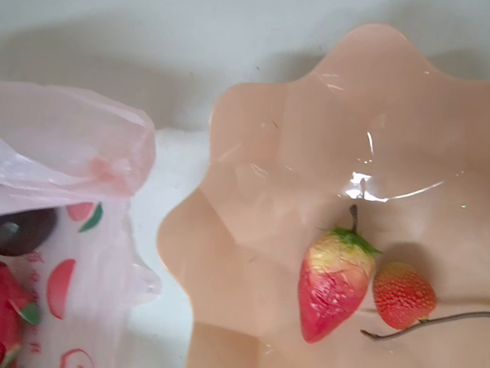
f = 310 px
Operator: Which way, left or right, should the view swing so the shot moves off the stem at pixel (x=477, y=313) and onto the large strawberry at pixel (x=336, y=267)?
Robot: Left.
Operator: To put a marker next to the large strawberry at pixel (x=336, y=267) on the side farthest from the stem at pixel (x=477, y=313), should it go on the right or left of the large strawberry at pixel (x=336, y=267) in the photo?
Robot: Left.
